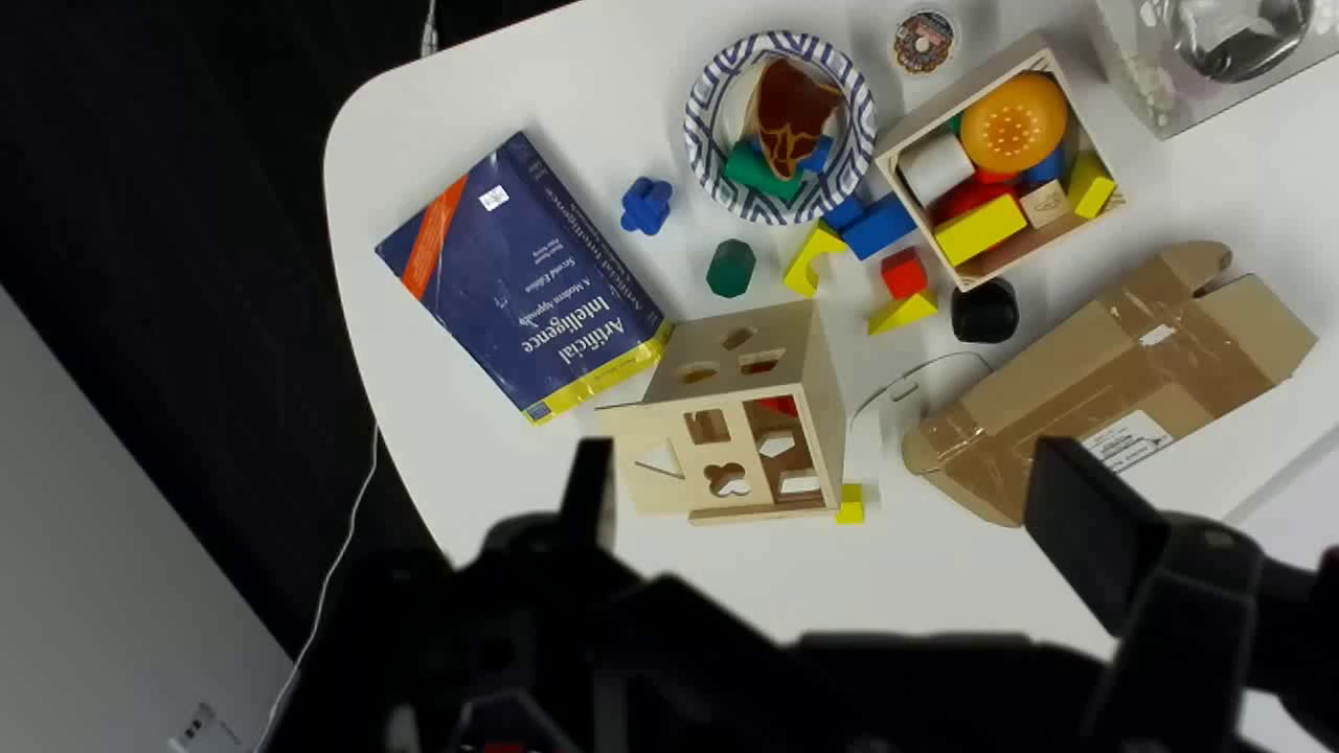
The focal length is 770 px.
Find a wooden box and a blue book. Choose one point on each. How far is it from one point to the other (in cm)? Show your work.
Wooden box: at (745, 440), depth ≈ 65.9 cm
Blue book: at (522, 288), depth ≈ 72.2 cm
Difference across the image ≈ 24.7 cm
Depth difference = 72.2 − 65.9 = 6.3 cm
Distance = √(difference across the image² + depth difference²) = √(24.7² + 6.3²) = 25.5 cm
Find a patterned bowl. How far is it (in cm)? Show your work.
Pixel: (705, 137)
Opposite edges: (685, 134), (877, 121)
Size in pixels = √((877 − 685)² + (134 − 121)²) = 192 px
True size ≈ 15.3 cm
Depth = focal length × true size / size in pixels = 770 × 15.3 / 192 = 61.4 cm
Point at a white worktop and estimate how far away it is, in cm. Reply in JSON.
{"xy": [470, 440], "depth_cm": 91.6}
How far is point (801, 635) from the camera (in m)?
0.99
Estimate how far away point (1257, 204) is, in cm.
59.0
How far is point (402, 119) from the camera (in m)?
0.70
